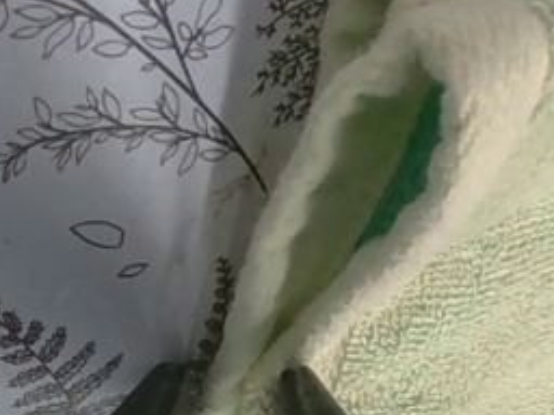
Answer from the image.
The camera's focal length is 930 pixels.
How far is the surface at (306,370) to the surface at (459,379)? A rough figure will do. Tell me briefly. Somewhere around 0.04 metres.
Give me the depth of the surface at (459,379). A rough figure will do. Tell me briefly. 0.17 metres or so.
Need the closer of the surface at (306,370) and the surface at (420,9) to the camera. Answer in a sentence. The surface at (420,9) is closest.
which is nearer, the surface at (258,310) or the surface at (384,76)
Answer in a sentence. The surface at (384,76) is closer.
